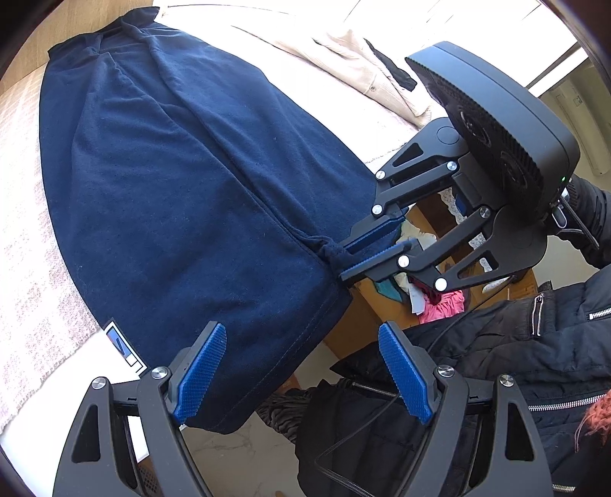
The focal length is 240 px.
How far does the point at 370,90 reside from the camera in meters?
0.36

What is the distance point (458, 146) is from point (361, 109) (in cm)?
27.7

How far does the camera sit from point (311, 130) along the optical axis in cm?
21.8

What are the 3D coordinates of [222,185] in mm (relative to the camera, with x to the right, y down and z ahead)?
(-54, -48, 147)

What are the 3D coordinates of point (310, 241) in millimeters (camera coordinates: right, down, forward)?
(5, -11, 159)

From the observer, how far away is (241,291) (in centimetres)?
13.3

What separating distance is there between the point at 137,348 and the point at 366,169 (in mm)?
251

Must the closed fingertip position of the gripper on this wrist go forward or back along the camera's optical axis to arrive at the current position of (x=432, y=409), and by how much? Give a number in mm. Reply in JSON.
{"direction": "back", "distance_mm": 75}

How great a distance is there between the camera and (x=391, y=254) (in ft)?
0.42

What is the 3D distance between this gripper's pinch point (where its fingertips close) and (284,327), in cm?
1.5

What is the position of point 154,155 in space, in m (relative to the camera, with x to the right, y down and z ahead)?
(-0.110, -0.075, 0.136)

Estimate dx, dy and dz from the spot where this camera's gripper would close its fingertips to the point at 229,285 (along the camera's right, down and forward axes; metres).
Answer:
(-0.042, -0.019, 0.001)

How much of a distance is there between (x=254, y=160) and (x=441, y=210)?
119.8cm

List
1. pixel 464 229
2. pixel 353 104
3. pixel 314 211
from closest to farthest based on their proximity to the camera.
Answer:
1. pixel 464 229
2. pixel 314 211
3. pixel 353 104

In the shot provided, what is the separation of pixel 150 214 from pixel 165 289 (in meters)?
0.05

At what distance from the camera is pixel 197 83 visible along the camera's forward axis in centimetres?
18.2

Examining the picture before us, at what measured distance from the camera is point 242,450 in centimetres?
70.7

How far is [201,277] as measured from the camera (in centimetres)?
12.6

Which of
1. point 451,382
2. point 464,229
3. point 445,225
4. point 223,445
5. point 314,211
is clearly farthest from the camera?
point 445,225

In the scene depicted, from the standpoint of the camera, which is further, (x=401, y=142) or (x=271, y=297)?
(x=401, y=142)

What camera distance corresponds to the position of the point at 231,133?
0.17 meters

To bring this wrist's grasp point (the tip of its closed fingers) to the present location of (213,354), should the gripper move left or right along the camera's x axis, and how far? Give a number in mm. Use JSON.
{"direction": "left", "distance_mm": 40}

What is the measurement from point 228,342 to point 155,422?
0.246ft

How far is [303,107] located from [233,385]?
0.30m

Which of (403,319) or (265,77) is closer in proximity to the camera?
(265,77)

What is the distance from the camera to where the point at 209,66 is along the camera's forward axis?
0.20 m

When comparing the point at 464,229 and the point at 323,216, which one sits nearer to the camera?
the point at 464,229
